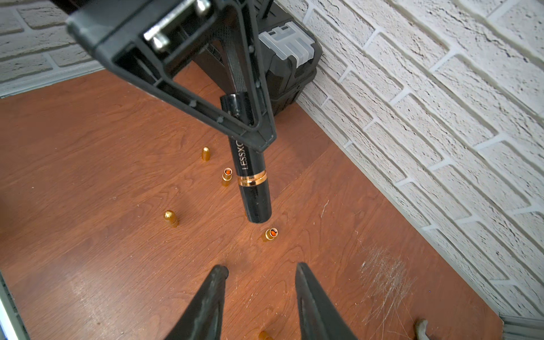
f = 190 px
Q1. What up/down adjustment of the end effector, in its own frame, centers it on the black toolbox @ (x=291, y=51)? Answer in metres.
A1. It's 0.114m up in the gripper's frame.

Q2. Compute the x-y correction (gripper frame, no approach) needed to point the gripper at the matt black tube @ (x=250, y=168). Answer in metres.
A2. You'd move 0.010m to the left and 0.034m up.

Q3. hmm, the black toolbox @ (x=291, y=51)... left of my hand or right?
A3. The black toolbox @ (x=291, y=51)? right.

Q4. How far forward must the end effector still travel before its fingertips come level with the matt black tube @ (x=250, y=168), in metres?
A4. The matt black tube @ (x=250, y=168): 0.046m.

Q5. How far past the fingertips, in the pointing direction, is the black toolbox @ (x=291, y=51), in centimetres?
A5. I'd say 41.2cm.

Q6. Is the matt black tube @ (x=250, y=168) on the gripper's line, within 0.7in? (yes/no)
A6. no

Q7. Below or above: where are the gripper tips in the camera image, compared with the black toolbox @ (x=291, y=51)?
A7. The gripper tips appear below the black toolbox @ (x=291, y=51) in the camera image.

